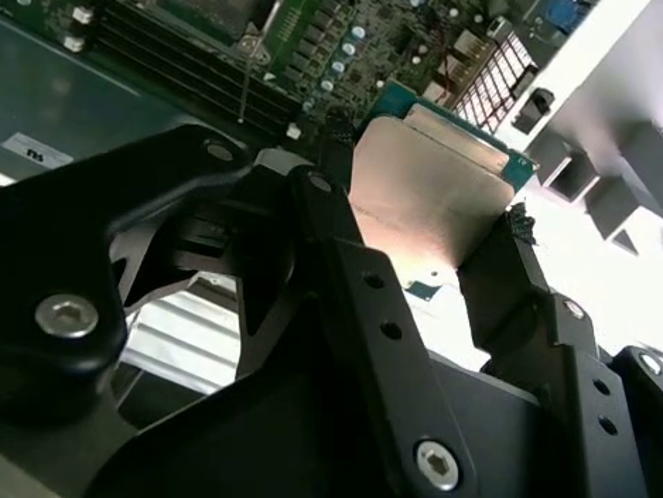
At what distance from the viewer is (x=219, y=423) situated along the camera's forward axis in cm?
6.6

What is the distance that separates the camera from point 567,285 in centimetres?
48.0

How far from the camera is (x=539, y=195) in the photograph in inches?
16.92

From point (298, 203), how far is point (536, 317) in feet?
0.18

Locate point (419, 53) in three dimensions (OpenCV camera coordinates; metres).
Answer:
(0.057, -0.126, 0.354)

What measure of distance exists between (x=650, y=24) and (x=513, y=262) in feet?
1.02

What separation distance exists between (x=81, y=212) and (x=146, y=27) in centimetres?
32.5

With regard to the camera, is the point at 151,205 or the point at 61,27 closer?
the point at 151,205

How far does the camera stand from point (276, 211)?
106 millimetres

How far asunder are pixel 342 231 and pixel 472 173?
0.173 feet

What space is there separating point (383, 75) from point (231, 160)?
0.28 metres

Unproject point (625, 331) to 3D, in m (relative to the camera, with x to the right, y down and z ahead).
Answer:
(0.276, 0.078, 0.507)

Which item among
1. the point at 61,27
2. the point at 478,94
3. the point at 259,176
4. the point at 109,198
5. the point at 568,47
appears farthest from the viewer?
the point at 61,27

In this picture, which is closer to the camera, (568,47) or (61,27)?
(568,47)

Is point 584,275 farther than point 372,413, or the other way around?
point 584,275

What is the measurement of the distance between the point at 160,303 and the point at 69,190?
0.48m

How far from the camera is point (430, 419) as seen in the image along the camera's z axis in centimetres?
6.7

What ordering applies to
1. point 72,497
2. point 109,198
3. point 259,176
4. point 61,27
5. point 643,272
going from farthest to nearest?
point 643,272 > point 61,27 > point 259,176 > point 109,198 > point 72,497

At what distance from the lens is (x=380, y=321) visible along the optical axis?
7.8 cm

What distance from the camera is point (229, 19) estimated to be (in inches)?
13.97

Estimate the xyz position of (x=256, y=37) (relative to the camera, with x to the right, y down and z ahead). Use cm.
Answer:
(-4.7, -13.5, 35.7)

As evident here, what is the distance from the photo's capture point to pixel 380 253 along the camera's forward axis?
9.4 centimetres

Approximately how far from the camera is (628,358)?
106 mm
